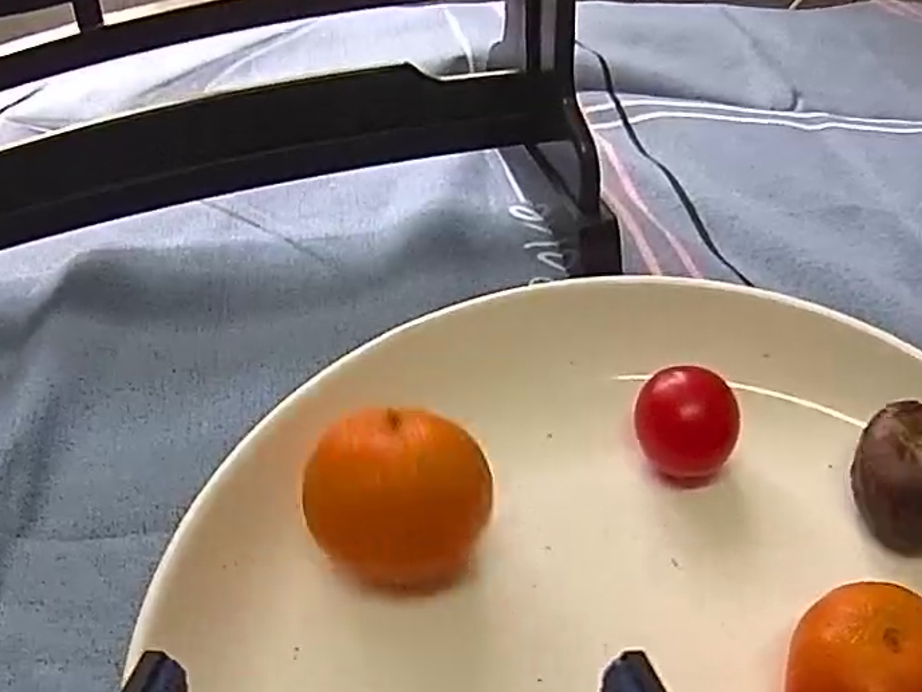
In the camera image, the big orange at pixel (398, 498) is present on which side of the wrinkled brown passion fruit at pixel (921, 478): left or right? Left.
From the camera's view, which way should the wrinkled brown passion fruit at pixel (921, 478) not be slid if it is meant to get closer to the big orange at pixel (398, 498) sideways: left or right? Right.
